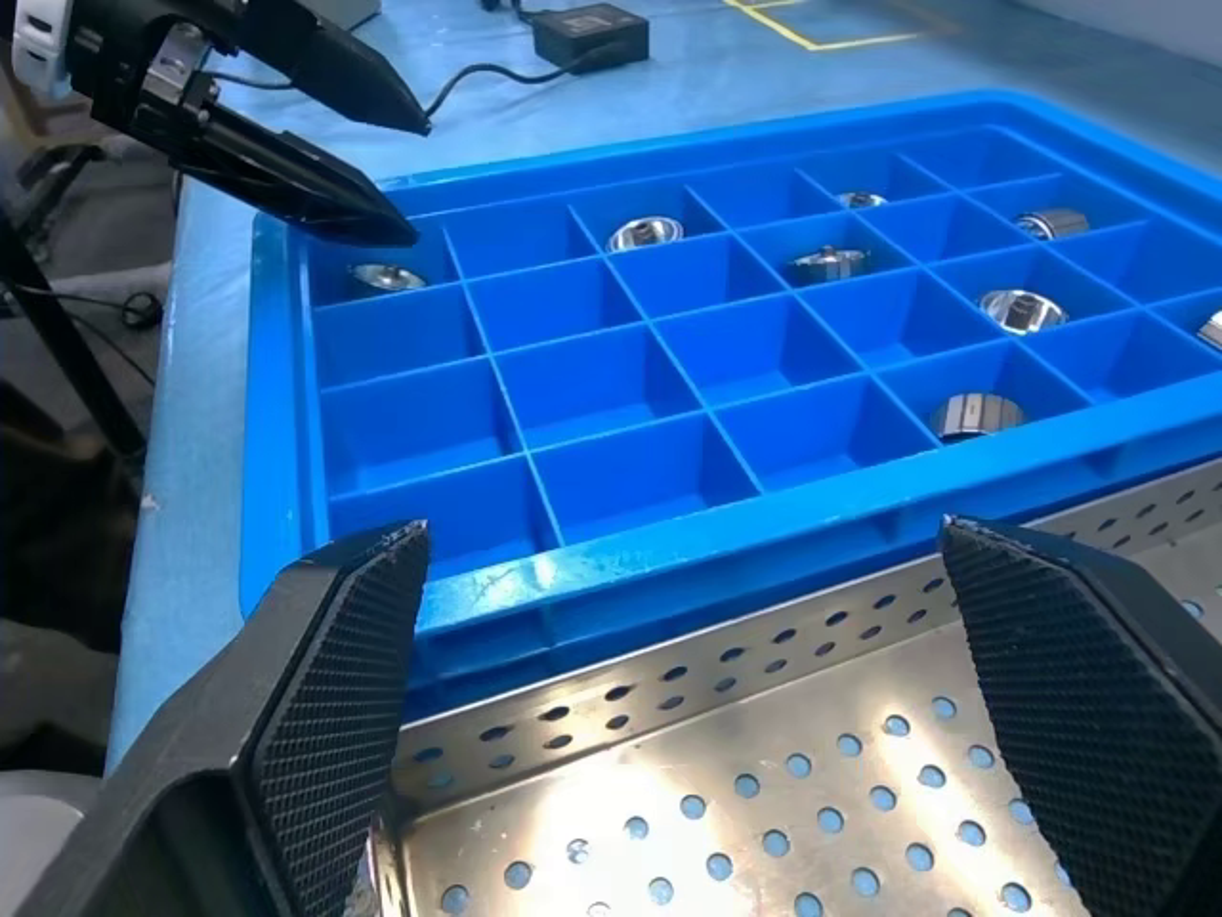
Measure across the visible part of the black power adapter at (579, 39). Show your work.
True size ≈ 9.4 cm
Endpoints: (535, 46), (648, 29)
Apparent size = √((648 - 535)² + (46 - 29)²) = 114 px
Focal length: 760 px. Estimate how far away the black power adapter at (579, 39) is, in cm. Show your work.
Distance from the camera = focal length · true size / apparent size = 760 · 9.4 / 114 = 62.7 cm
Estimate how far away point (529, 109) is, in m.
0.560
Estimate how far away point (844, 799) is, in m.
0.185
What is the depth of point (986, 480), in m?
0.178
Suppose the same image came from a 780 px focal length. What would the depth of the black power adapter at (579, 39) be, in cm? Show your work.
Distance from the camera = focal length · true size / apparent size = 780 · 9.4 / 114 = 64.3 cm
